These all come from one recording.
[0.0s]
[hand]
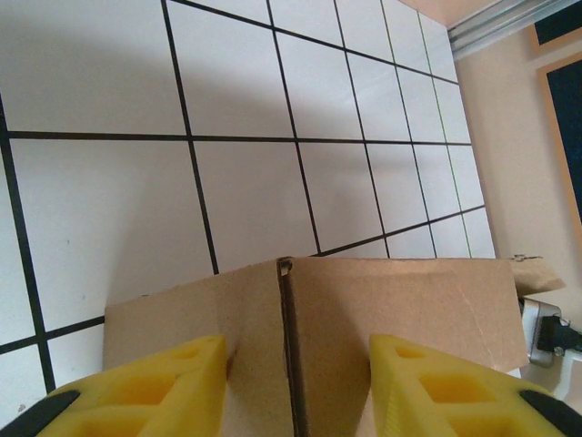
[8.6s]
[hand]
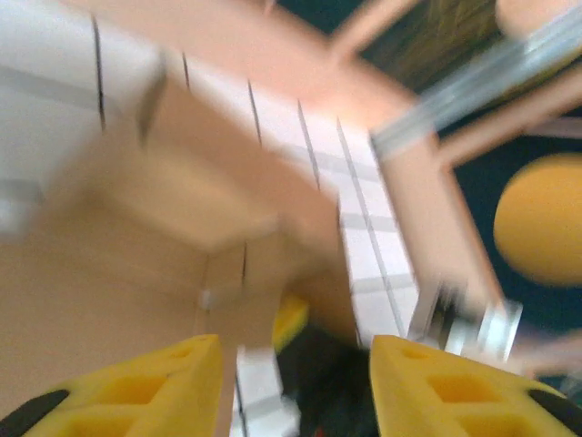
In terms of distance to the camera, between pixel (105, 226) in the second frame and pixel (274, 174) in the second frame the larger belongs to pixel (105, 226) in the second frame.
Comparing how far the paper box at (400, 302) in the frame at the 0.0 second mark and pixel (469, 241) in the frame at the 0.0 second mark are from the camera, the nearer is the paper box at (400, 302) in the frame at the 0.0 second mark.
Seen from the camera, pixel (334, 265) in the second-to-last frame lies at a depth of 9.7 cm.
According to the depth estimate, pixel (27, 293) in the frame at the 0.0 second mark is 17.0 cm from the camera.
